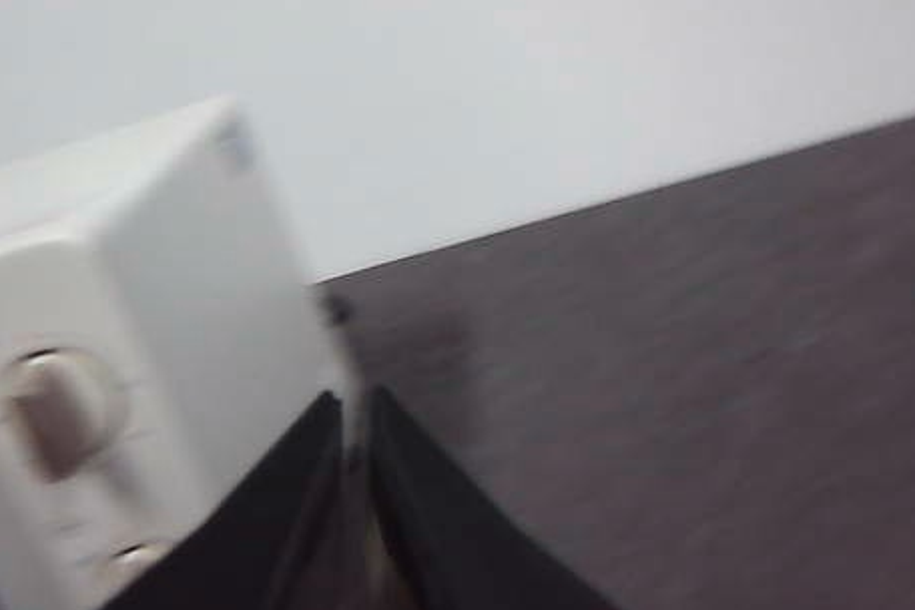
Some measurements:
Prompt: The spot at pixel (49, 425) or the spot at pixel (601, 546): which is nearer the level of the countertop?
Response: spot at pixel (601, 546)

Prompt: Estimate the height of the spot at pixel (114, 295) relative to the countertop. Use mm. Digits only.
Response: 180

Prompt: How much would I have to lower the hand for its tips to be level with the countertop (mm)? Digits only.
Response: 193

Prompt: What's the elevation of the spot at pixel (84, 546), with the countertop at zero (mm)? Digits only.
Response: 100

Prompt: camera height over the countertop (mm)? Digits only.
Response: 251

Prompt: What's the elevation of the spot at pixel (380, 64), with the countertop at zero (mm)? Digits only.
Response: 165

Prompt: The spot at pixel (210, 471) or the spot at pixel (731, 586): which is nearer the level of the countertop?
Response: spot at pixel (731, 586)

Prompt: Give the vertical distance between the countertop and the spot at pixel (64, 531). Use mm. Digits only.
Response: 107

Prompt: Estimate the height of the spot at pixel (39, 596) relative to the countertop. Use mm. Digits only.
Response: 84

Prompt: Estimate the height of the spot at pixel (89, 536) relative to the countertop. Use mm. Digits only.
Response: 103

